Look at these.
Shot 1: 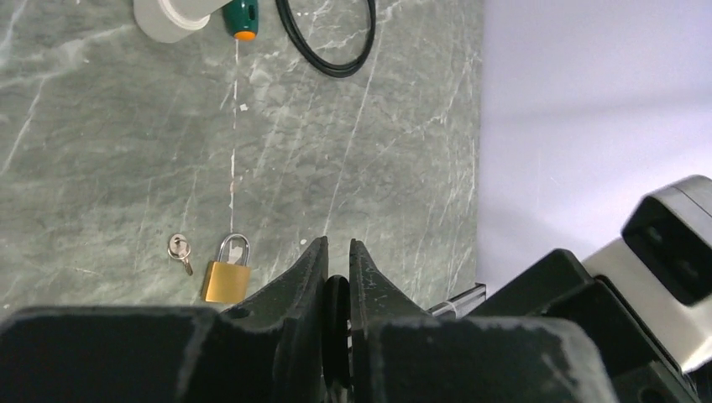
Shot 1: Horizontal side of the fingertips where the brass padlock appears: left
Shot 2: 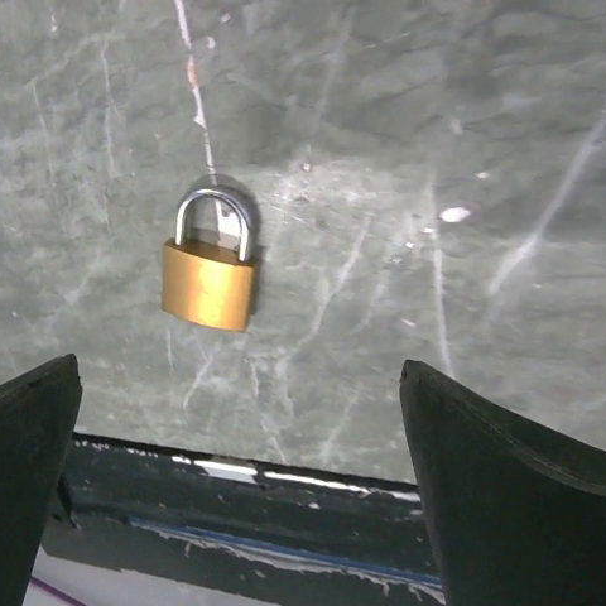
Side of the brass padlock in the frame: left.
